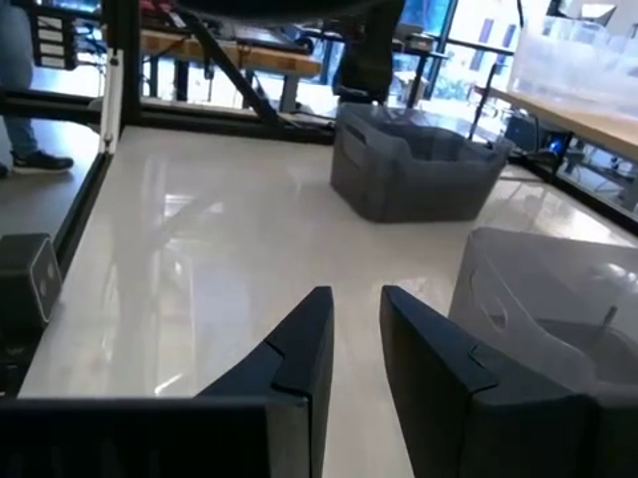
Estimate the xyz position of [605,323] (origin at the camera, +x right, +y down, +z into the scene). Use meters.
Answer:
(0.246, 0.073, 0.368)

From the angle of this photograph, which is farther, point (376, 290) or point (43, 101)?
point (43, 101)

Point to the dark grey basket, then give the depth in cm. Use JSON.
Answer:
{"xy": [415, 167], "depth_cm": 46.6}

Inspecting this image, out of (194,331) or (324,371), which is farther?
(194,331)

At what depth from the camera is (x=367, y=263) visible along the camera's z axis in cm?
42.0

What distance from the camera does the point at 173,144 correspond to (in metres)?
0.59

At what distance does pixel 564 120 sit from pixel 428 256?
26.0cm

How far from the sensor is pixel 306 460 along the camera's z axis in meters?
0.06

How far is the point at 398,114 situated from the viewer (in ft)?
1.94

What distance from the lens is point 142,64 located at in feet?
1.97

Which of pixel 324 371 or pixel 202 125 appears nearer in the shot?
pixel 324 371

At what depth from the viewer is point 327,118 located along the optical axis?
0.75 meters

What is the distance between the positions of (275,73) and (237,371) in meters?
1.58

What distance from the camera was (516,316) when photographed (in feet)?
0.88

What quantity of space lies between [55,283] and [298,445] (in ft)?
0.98

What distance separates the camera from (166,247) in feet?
1.26

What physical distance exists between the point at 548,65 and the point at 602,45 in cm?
6.5

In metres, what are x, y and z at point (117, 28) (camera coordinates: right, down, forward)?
(-0.251, -0.263, 0.559)
